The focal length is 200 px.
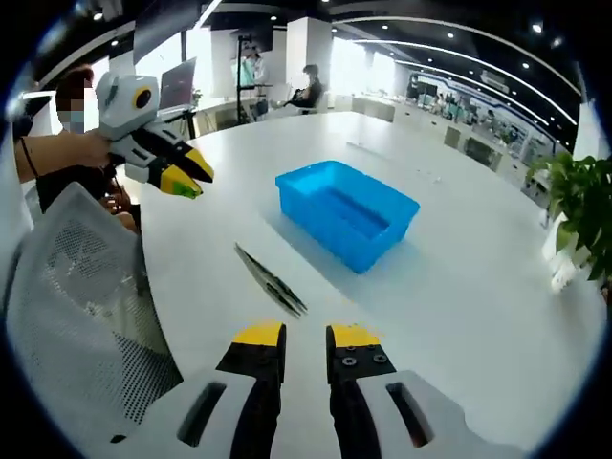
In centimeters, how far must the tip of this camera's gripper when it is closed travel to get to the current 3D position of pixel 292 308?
6.6

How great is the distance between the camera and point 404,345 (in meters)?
0.16

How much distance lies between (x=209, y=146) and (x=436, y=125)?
99.86 inches

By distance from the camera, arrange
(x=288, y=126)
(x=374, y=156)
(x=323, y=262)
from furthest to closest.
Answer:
(x=288, y=126)
(x=374, y=156)
(x=323, y=262)

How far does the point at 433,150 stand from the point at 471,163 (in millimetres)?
210

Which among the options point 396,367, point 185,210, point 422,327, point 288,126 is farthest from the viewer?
point 288,126

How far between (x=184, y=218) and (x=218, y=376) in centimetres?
29.2

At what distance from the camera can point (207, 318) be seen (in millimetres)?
171

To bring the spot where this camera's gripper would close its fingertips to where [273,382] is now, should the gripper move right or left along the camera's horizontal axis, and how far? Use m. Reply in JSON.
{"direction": "left", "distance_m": 0.017}

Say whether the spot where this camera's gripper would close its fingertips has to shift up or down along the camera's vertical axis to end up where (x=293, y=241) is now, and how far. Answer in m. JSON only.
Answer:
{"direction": "up", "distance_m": 0.053}

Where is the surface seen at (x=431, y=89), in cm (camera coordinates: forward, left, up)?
(321.0, -296.3, 345.8)

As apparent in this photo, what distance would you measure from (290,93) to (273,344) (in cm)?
392.0

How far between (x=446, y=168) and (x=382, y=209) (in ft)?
1.40

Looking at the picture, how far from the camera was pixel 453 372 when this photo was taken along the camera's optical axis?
4.92 inches

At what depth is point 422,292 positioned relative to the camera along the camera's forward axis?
0.20 metres

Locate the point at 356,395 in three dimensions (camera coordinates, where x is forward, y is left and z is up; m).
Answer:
(0.048, -0.015, -0.051)

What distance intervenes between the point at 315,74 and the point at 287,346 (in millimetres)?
2610

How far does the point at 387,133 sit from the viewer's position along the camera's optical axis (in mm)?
741

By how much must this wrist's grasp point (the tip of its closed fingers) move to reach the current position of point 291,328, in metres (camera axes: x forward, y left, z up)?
(0.047, 0.019, -0.025)

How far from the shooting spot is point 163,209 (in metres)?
0.30

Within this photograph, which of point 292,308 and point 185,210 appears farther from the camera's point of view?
point 185,210

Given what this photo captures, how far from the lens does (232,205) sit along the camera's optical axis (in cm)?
31.1

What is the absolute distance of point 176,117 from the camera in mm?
619

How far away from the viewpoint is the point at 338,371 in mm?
61

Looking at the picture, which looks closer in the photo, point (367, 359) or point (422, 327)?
point (367, 359)

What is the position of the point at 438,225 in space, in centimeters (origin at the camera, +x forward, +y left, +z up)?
(29.2, -22.2, 1.5)

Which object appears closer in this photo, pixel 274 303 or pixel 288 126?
pixel 274 303
